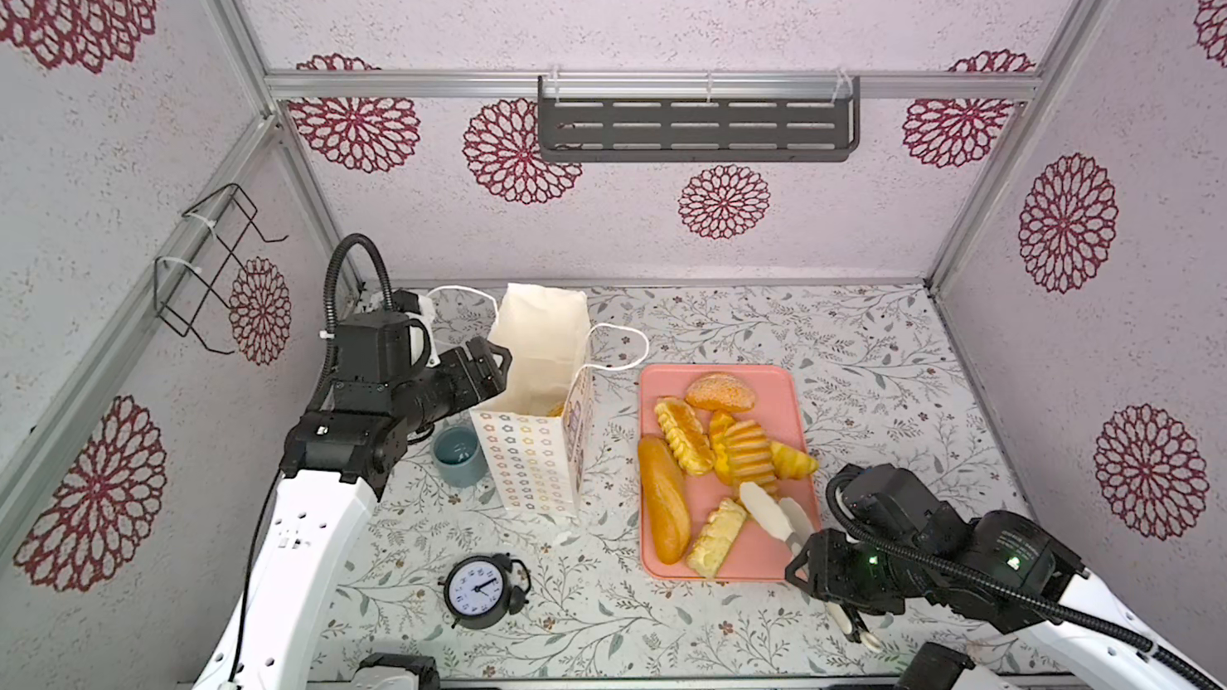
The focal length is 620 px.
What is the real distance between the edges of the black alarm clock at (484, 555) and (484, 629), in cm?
9.3
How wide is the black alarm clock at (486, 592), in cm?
11.0
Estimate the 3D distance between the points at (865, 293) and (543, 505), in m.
0.76
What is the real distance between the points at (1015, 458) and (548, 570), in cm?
79.2
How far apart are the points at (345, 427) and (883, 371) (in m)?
0.92
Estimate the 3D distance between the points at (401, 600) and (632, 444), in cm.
40.3
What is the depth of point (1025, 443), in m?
1.04
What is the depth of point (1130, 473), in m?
0.82
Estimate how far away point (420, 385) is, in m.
0.63
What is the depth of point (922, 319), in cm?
118.2
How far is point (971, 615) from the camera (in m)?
0.48
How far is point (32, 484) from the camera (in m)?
0.55
